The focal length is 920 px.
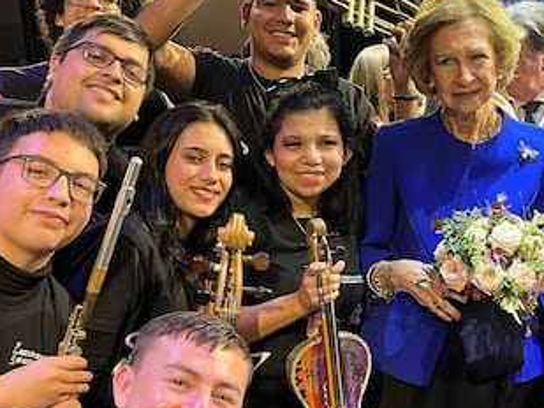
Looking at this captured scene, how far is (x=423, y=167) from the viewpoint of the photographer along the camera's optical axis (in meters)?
2.41

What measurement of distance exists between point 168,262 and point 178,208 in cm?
16

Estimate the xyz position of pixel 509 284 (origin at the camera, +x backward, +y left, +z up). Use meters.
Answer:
(-2.13, -0.56, -0.19)

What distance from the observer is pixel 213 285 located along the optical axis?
233 centimetres

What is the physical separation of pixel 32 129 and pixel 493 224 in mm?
1063

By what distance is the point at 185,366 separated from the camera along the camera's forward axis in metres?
1.50

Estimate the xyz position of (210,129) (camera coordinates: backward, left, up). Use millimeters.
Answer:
(-2336, 150, 184)

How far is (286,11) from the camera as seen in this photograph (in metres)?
2.75

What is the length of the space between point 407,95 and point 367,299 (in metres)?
1.15

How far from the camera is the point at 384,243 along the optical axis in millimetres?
2454

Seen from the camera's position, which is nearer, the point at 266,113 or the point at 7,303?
the point at 7,303

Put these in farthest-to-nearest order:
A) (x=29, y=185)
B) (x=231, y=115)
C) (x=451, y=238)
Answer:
(x=231, y=115)
(x=451, y=238)
(x=29, y=185)

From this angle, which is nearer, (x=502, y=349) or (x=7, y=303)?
(x=7, y=303)

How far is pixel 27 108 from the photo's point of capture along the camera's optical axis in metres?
2.21

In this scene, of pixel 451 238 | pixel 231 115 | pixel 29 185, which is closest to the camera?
pixel 29 185

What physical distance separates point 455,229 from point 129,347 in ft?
2.68

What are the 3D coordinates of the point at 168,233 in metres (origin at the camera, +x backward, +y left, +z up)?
(-2.35, 0.26, -0.08)

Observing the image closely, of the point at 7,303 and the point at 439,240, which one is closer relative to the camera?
the point at 7,303

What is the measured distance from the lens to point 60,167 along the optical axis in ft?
5.88

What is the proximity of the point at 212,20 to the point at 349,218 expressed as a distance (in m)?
4.36

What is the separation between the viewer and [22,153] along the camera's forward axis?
1797 mm

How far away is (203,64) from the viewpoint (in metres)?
2.95

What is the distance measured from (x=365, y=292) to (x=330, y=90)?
554 mm
